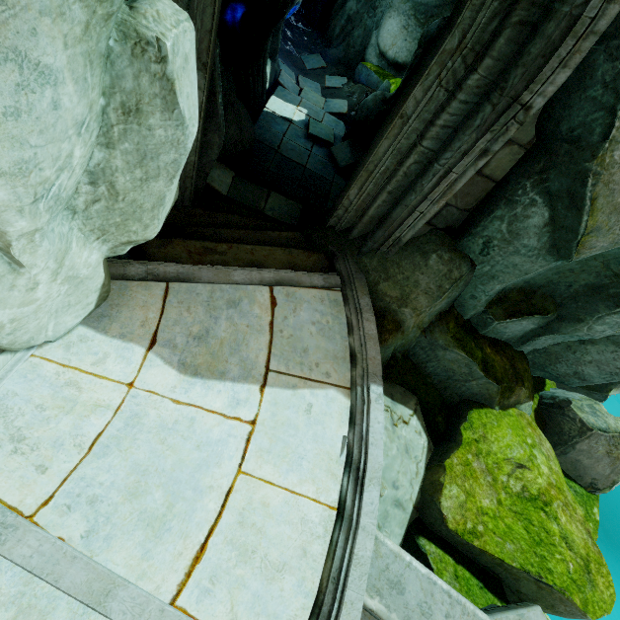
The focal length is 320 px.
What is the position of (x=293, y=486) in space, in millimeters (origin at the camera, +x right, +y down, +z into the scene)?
(-184, 2034, 3652)

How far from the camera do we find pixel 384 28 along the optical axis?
10143 millimetres

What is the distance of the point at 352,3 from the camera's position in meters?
10.9

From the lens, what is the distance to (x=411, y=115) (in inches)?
158

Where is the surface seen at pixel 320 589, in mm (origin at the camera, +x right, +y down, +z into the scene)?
(110, 2880, 3258)

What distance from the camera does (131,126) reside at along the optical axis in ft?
6.69

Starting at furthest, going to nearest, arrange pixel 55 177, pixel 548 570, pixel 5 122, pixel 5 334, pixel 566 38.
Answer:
1. pixel 548 570
2. pixel 566 38
3. pixel 5 334
4. pixel 55 177
5. pixel 5 122

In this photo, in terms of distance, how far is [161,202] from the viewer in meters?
2.65

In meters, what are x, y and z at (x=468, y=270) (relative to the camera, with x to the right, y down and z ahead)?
(2.41, -0.61, 4.77)

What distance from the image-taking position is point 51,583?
8.41 ft

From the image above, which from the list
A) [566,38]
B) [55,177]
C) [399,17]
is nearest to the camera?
[55,177]

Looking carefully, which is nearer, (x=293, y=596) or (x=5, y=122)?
(x=5, y=122)

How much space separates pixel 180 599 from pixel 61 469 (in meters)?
1.59

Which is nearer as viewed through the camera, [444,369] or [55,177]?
[55,177]

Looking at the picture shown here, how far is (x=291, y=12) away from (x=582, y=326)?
34.9 ft

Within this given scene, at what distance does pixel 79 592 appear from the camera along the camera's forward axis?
8.53 ft

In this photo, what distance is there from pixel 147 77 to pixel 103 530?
3.60 meters

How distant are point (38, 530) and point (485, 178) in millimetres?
5971

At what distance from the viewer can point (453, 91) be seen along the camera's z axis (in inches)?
143

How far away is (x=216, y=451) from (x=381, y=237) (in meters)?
3.89

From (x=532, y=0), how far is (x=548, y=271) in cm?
353

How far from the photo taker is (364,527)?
357cm

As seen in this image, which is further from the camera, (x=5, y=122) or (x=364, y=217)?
(x=364, y=217)
